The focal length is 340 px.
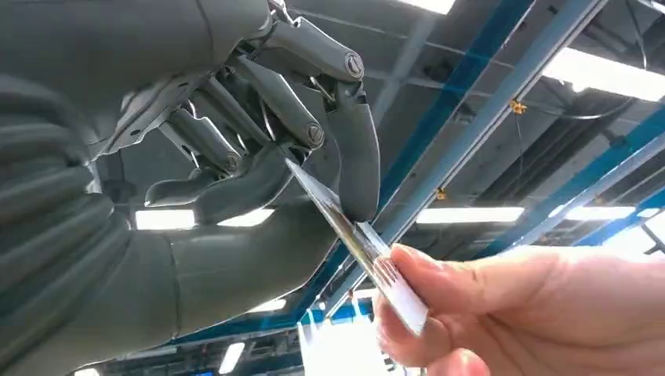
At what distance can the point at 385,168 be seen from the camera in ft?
9.587

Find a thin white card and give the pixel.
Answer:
[353, 236]
